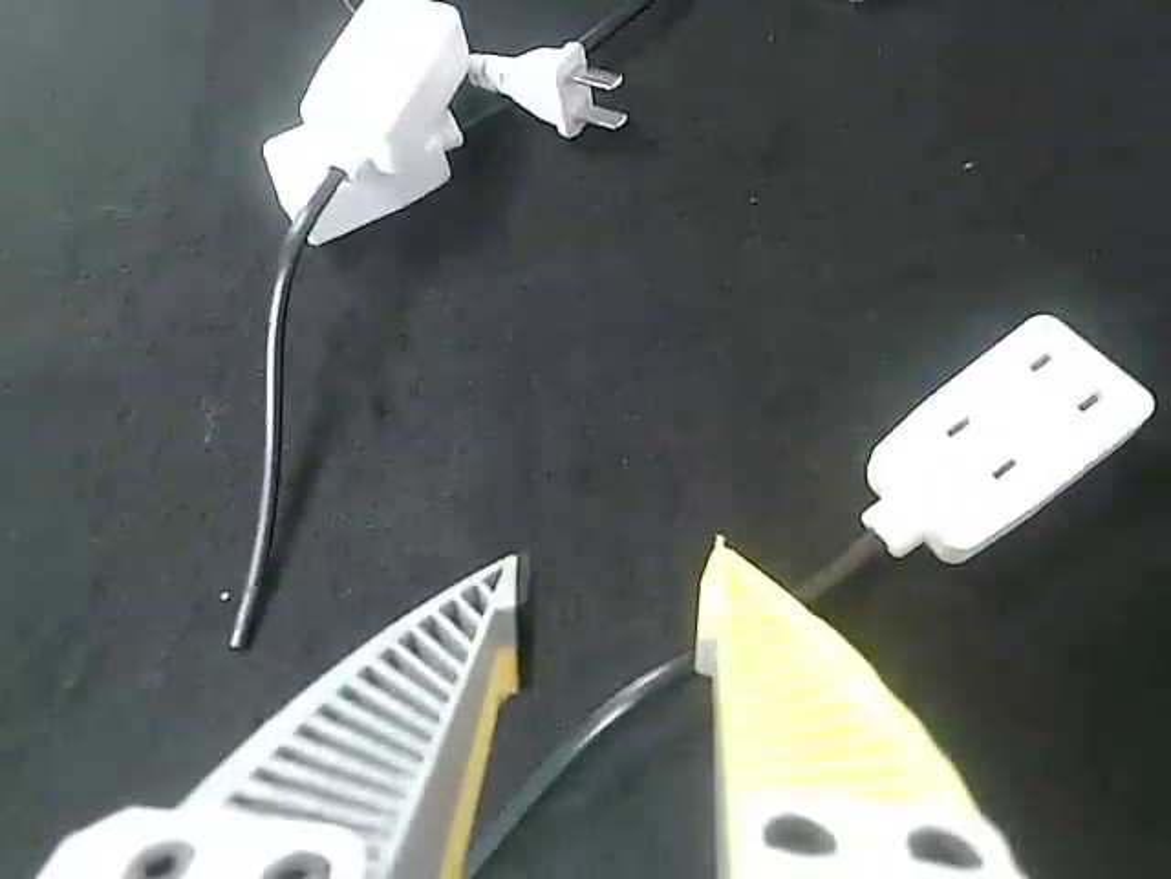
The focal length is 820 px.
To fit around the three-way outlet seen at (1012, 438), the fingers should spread 28 millimeters.
